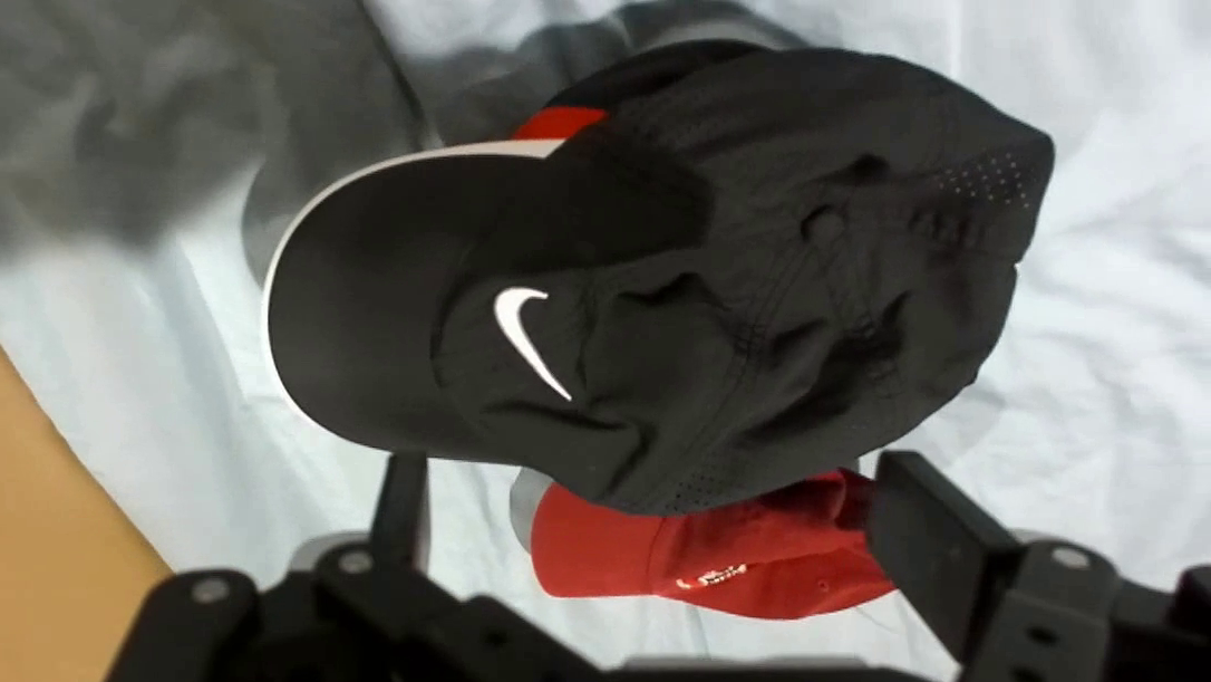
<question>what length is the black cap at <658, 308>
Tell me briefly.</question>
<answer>Around 282 mm long.</answer>
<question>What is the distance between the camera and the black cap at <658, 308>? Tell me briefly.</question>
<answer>That's 298 mm.</answer>
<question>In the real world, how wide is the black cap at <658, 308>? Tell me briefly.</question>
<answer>I'd put it at 170 mm.</answer>
